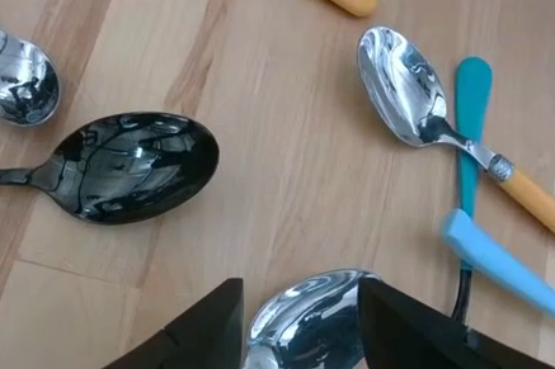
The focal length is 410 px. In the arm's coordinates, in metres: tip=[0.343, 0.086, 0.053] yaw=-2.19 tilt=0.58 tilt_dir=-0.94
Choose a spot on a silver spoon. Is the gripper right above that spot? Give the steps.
Silver spoon: pixel (305, 329)
Going straight down, the gripper lands at: (256, 295)
Offset right in the image ≈ 0.016 m
Offset up in the image ≈ -0.013 m
Image right, in the arm's axes = (cos(yaw), sin(yaw)) = (cos(-2.19), sin(-2.19)) = (-0.580, -0.814)
Image up, in the arm's axes = (-sin(yaw), cos(yaw)) = (0.814, -0.580)
Move = offset right * image right + offset up * image up = 0.016 * (-0.580, -0.814) + (-0.013) * (0.814, -0.580) = (-0.020, -0.005) m
Goal = tip + move = (0.343, 0.086) + (-0.020, -0.005) = (0.323, 0.081) m
Length of the move = sqrt((-0.020)^2 + (-0.005)^2) = 0.021 m
Lined up (within 0.02 m)? 0.021 >= 0.02, so no
